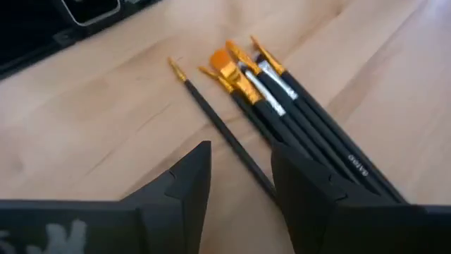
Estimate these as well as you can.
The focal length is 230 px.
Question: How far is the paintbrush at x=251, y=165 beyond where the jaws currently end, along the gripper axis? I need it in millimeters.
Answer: 8mm.

